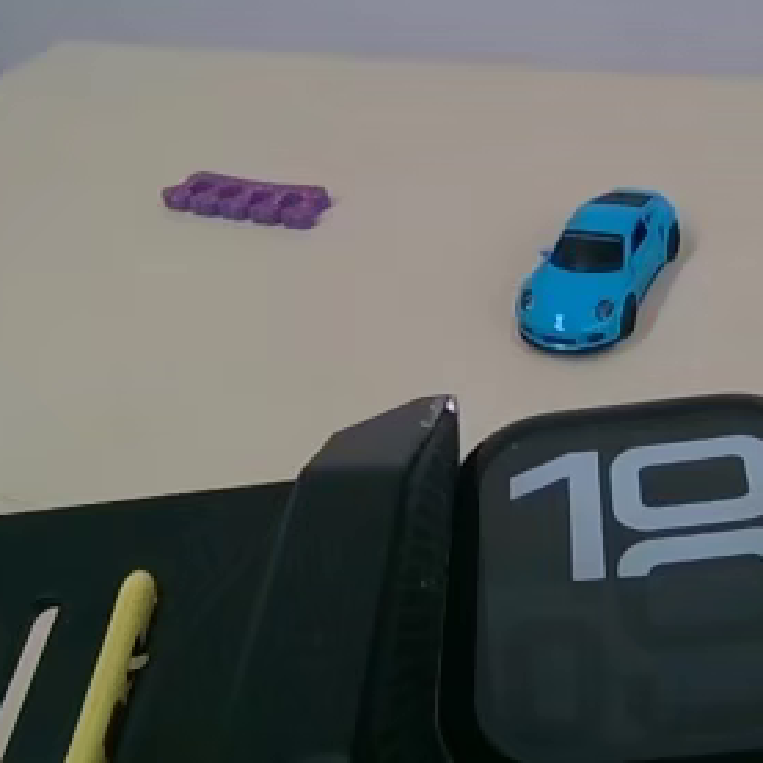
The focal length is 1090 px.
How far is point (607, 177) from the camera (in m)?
0.540
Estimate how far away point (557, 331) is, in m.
0.414
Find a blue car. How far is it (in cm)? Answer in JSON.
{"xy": [590, 287], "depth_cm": 42.2}
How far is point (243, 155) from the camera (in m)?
0.617
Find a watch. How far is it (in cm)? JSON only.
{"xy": [676, 673], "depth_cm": 7.5}
